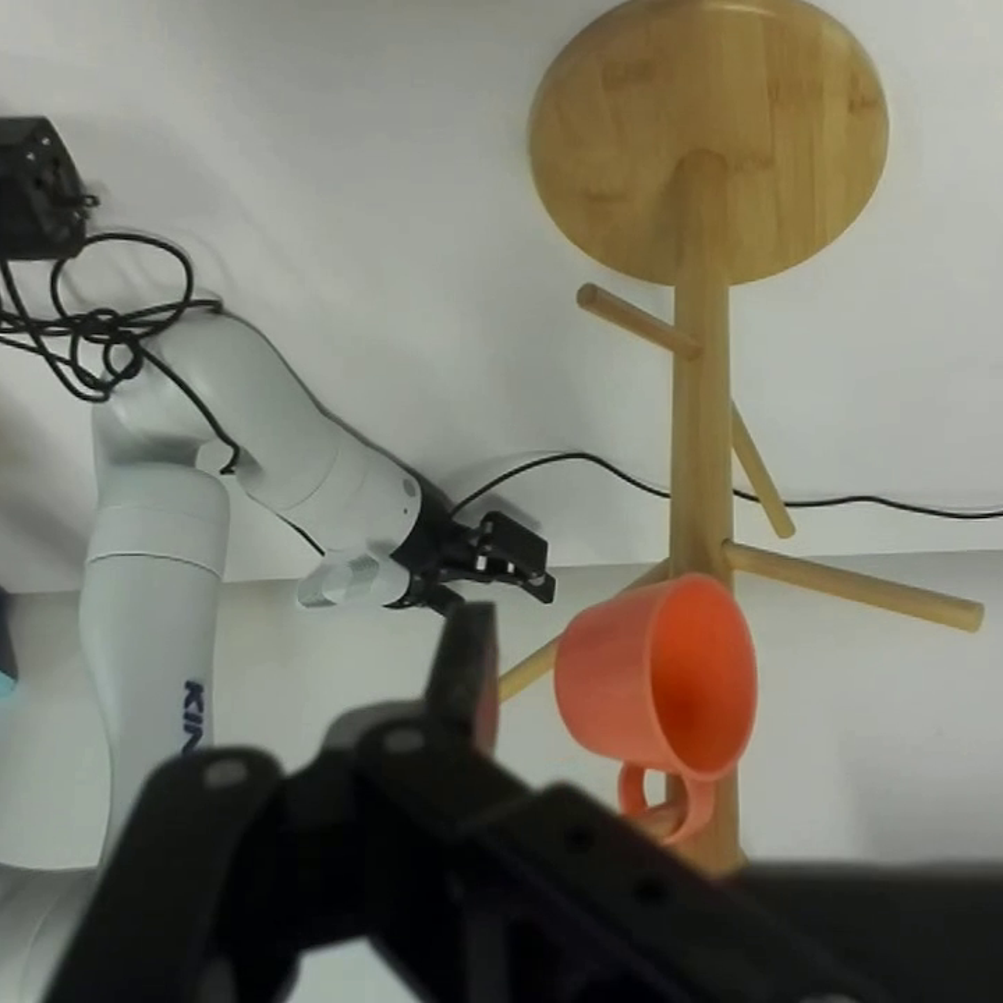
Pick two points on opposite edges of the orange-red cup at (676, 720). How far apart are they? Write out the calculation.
Actual span ≈ 6.9 cm
Edge pixels: (621, 595), (714, 807)
Apparent span = √((714 − 621)² + (807 − 595)²) = 232 px
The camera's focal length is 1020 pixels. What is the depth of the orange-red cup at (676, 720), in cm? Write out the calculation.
Depth = focal length × actual span / apparent span = 1020 × 6.9 / 232 = 30.3 cm
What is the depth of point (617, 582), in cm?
87.2
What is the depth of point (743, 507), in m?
0.781
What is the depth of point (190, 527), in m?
0.566
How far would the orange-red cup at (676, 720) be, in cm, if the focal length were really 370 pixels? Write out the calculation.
Depth = focal length × actual span / apparent span = 370 × 6.9 / 232 = 11.0 cm
